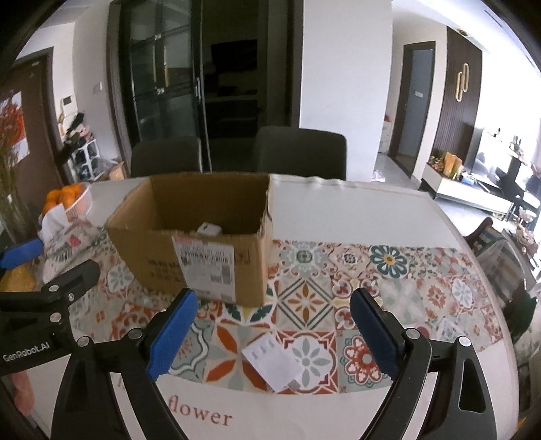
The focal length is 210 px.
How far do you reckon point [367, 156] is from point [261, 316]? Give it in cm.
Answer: Around 149.4 cm.
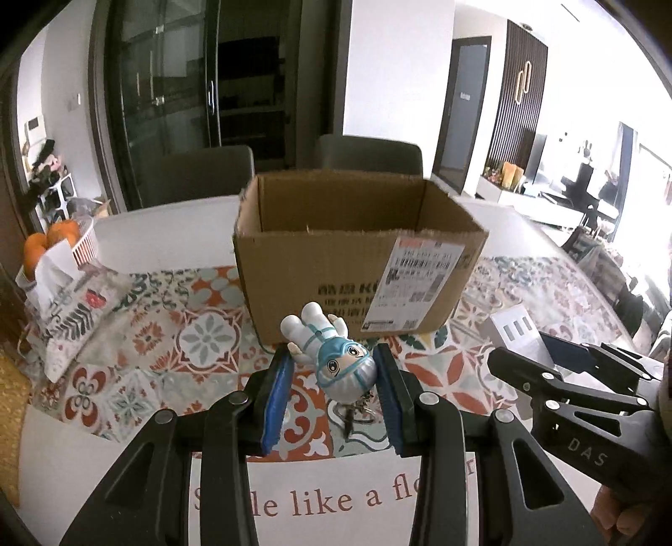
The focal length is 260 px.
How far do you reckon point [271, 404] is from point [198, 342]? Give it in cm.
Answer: Around 25.9 cm.
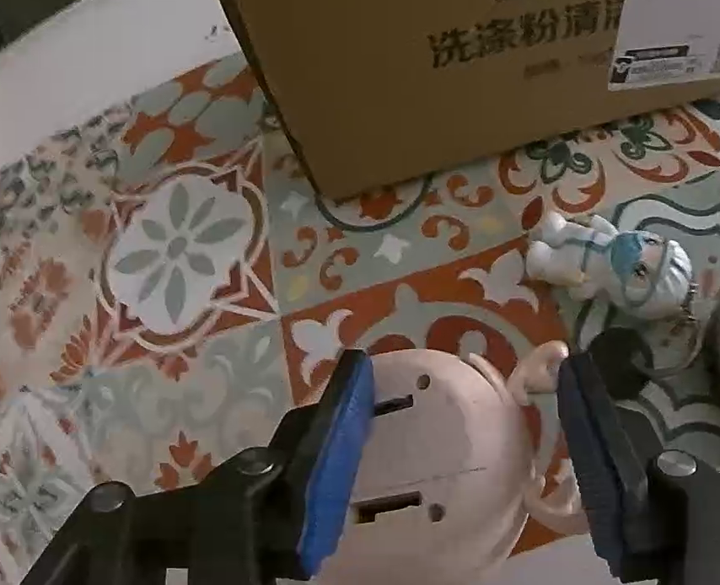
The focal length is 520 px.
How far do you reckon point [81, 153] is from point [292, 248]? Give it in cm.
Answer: Around 19.1 cm.
